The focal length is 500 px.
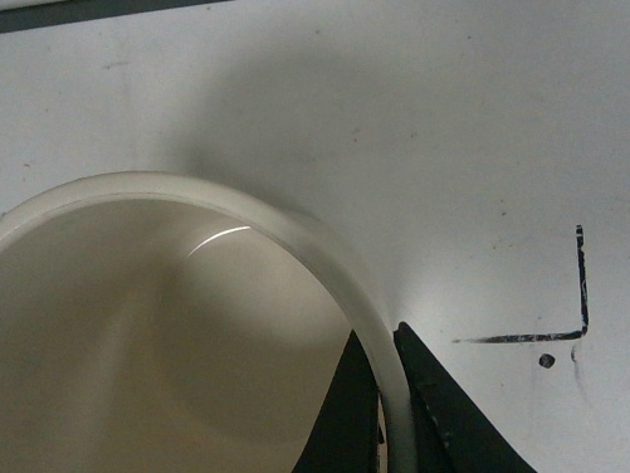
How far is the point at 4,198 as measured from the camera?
18.7cm

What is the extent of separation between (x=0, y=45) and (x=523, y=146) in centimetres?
19.2

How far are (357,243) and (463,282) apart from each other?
0.120 ft

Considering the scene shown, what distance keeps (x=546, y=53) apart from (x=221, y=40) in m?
0.108

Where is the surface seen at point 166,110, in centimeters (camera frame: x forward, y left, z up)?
(17.6, 5.3, 4.5)

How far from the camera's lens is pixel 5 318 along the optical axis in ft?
0.339

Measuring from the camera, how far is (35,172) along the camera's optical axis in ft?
0.605

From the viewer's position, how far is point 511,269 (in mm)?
161

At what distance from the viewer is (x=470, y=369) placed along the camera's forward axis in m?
0.164

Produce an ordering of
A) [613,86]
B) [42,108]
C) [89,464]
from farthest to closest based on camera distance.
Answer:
[42,108]
[613,86]
[89,464]

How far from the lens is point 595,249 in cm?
15.7

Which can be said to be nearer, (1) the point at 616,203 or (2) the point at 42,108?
(1) the point at 616,203

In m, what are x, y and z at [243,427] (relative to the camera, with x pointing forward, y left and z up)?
(0.159, 0.023, -0.060)

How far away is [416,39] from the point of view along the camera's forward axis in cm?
16.3

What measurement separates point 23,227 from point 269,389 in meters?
0.095

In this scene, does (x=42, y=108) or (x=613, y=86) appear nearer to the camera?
(x=613, y=86)

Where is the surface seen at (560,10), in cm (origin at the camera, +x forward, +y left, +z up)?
(15.6, -7.9, 7.3)

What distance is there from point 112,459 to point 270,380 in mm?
50

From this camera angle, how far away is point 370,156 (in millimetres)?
166

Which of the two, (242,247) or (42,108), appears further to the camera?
(42,108)

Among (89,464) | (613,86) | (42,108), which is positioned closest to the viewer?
(89,464)

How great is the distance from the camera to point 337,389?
0.259 ft
